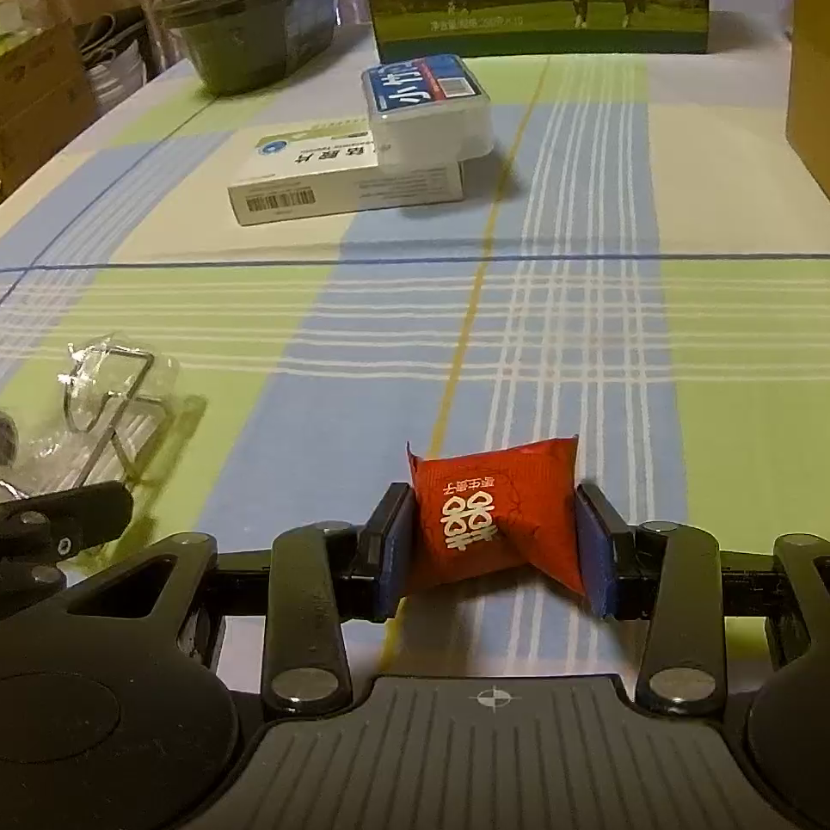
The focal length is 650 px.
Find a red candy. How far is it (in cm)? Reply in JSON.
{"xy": [492, 512], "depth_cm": 13.1}
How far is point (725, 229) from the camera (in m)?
0.278
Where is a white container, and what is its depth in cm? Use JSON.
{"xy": [430, 113], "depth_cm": 27.2}
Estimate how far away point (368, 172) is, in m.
0.302
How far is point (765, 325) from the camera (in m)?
0.227
